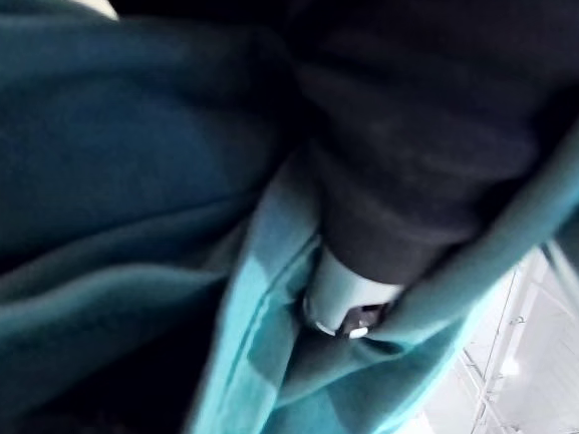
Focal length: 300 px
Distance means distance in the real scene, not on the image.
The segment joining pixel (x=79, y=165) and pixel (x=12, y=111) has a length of 0.02m.
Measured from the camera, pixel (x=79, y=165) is 0.07m away.
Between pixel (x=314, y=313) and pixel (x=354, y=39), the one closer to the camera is pixel (x=354, y=39).
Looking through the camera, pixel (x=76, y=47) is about 0.07m away.
